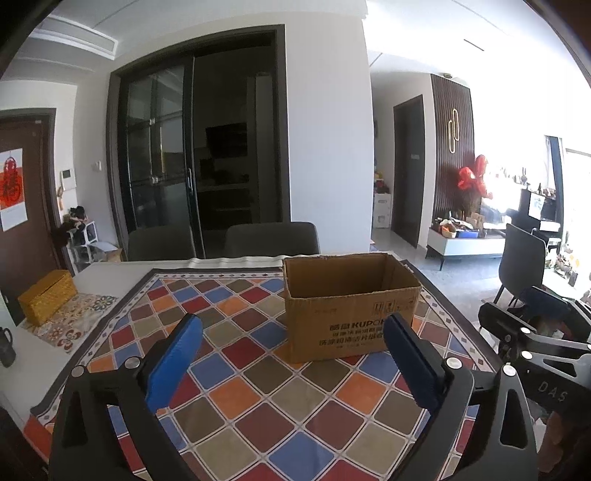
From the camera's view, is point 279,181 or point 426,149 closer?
point 279,181

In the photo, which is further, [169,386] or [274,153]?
[274,153]

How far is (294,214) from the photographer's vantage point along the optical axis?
1.57 metres

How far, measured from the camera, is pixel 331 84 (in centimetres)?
122.7

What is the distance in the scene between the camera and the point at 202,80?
1.39 metres

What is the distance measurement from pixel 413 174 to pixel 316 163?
2.19 m

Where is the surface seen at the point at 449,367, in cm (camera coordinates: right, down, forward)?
(5.9, 4.4, 6.3)

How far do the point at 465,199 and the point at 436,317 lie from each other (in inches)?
102.41

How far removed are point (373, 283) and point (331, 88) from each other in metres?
1.40

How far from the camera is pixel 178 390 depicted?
0.31 meters

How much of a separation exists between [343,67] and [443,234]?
1901 mm

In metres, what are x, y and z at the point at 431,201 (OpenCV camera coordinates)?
(1.669, -0.608, 2.320)

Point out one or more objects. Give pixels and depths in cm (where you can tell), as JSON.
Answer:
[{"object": "open cardboard box", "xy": [347, 318], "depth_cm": 34.5}, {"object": "yellow woven box", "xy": [46, 296]}, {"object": "pale desk", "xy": [111, 274], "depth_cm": 72.8}, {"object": "smaller floral mat", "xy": [70, 322]}, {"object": "cloth", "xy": [259, 389], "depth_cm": 33.1}]

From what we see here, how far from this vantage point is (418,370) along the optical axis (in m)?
0.07

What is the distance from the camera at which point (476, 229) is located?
202.3 cm

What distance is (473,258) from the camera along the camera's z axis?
2338 mm

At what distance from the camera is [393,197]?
3437mm

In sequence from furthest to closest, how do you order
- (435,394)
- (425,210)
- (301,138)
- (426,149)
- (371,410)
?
(425,210) > (426,149) > (301,138) > (371,410) > (435,394)
